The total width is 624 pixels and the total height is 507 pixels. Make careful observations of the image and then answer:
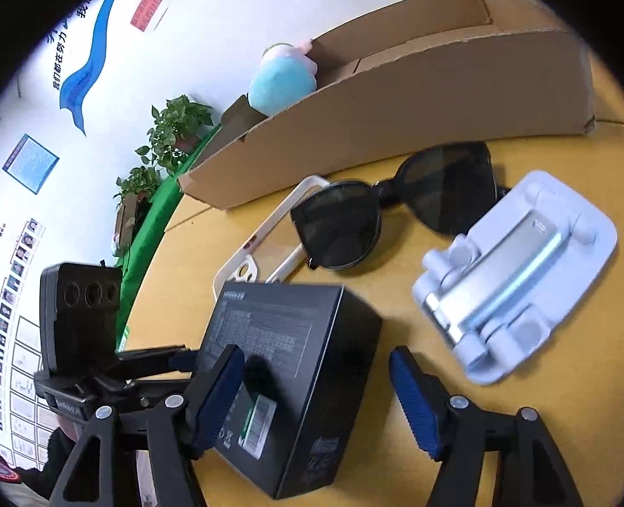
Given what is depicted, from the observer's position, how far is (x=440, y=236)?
0.14 m

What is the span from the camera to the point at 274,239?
253mm

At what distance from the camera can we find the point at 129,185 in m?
1.75

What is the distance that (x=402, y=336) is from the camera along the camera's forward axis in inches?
5.13

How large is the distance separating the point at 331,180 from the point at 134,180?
7.240ft

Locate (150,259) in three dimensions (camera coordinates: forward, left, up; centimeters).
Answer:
(94.0, 67.3, -1.1)

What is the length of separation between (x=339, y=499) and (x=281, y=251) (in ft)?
0.66

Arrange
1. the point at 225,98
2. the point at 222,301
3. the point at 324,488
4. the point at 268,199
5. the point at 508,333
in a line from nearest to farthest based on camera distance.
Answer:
the point at 508,333 → the point at 324,488 → the point at 222,301 → the point at 268,199 → the point at 225,98

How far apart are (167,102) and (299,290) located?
152.6 cm

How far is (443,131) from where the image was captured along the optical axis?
15.4 centimetres

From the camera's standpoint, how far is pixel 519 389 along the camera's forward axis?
3.01 inches

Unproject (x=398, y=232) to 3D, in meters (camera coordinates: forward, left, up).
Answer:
(0.165, -0.057, 0.014)

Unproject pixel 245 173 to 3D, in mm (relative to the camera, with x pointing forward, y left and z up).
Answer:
(263, 70, 86)

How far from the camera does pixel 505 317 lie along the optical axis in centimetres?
8.7

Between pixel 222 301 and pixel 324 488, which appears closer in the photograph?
pixel 324 488

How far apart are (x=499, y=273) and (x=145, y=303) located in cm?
60.7

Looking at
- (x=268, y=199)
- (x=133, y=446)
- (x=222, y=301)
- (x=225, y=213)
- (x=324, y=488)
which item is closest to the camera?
(x=133, y=446)

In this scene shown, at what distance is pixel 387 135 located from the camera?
0.574ft

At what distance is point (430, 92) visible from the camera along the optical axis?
0.13 metres

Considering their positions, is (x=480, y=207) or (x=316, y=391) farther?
(x=480, y=207)

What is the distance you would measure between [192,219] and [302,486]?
507 millimetres

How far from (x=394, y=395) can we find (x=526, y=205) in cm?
11.9

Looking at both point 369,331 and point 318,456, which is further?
point 369,331
